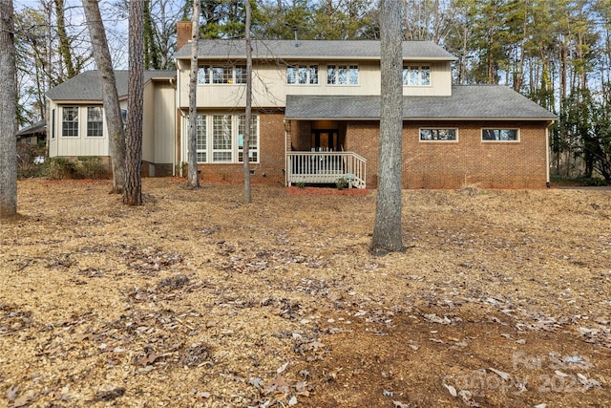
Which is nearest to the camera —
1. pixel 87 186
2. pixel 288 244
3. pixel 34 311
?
pixel 34 311

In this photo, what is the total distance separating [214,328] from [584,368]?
9.69ft

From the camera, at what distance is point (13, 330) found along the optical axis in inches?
115

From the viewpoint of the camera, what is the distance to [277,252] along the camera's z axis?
19.5 feet

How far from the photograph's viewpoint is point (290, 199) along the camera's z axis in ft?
37.6

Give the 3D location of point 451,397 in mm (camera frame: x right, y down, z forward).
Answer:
(942, 1248, 2305)

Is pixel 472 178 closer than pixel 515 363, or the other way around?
pixel 515 363

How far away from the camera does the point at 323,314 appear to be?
359cm

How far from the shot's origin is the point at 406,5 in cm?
2545

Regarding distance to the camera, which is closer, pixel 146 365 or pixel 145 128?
pixel 146 365

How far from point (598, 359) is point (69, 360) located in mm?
4000

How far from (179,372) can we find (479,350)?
92.8 inches

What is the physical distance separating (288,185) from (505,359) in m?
11.9

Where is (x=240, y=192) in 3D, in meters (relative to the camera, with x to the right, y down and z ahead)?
(-2.29, -0.40, 12.48)

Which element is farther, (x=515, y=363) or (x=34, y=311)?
(x=34, y=311)

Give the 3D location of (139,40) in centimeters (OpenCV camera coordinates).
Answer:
(-385, -379, 827)

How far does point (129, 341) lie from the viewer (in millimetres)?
2889

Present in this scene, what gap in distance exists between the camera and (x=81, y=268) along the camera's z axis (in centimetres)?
447

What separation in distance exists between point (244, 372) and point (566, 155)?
1115 inches

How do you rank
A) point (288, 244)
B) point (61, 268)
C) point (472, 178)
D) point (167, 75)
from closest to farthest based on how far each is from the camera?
point (61, 268), point (288, 244), point (472, 178), point (167, 75)

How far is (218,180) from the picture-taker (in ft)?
55.3

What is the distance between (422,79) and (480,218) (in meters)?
9.93

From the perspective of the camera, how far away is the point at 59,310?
3320mm
